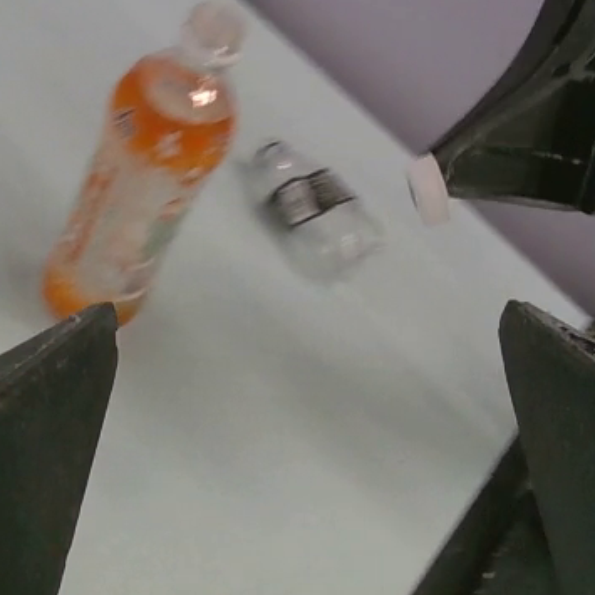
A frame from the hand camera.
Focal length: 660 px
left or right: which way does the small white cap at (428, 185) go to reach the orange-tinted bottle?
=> left
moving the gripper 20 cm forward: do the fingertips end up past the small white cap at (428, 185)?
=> yes
